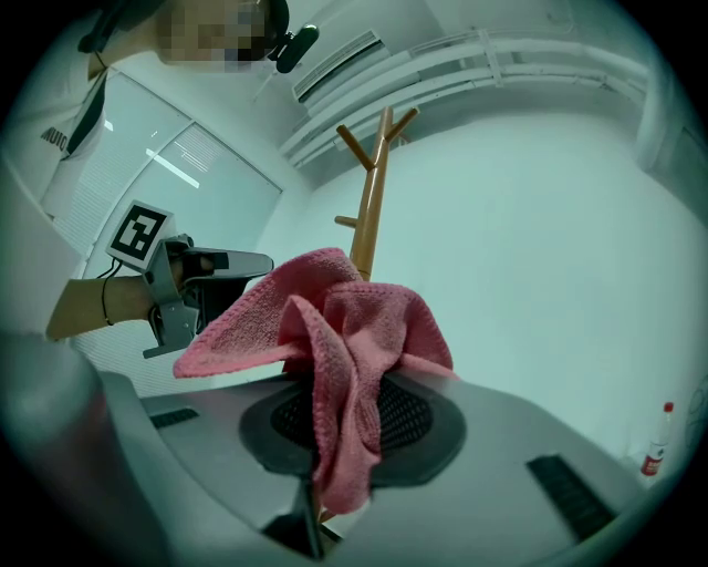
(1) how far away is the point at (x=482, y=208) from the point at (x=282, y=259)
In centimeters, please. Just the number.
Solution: 145.8
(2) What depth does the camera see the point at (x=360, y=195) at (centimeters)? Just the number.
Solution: 110.0
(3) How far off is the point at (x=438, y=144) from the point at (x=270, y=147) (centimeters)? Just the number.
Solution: 141.8
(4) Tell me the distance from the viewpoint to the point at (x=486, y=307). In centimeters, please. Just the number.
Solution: 46.9
